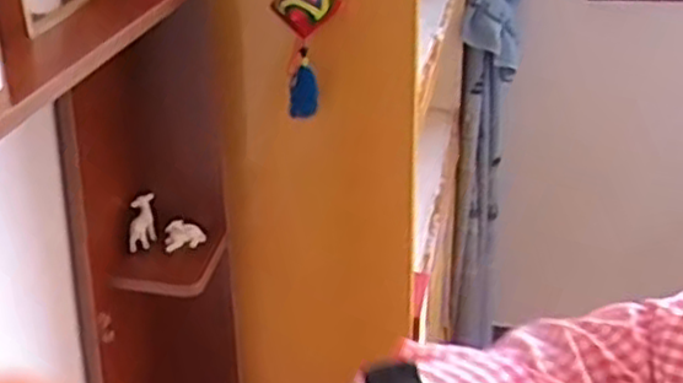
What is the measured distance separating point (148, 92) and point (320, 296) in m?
0.301

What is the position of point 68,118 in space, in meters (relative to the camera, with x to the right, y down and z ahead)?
(-0.245, -0.065, 0.737)

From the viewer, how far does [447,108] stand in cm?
165.0

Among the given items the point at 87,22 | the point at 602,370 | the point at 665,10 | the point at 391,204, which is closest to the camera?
the point at 602,370

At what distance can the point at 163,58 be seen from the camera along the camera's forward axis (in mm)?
823

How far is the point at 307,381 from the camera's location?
1.005 meters

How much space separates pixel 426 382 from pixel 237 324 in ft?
2.257

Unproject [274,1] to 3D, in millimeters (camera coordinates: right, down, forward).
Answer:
(-61, -174, 768)

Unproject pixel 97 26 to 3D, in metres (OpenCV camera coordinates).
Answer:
(-0.210, -0.142, 0.709)

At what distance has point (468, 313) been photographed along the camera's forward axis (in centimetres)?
199.6

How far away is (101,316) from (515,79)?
1071 mm

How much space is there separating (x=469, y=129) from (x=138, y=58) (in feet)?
3.108

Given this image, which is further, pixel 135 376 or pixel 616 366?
pixel 135 376

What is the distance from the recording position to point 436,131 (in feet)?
5.135

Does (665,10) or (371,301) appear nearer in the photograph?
(371,301)

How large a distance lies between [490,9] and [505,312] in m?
0.801

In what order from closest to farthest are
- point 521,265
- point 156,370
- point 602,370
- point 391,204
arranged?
point 602,370 < point 391,204 < point 156,370 < point 521,265

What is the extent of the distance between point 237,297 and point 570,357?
2.160ft

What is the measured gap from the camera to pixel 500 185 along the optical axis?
5.818ft

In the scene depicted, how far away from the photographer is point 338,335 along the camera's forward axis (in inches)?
38.41

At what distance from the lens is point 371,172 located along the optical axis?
871mm

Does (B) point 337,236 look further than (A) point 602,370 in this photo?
Yes

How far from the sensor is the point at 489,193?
1.766m
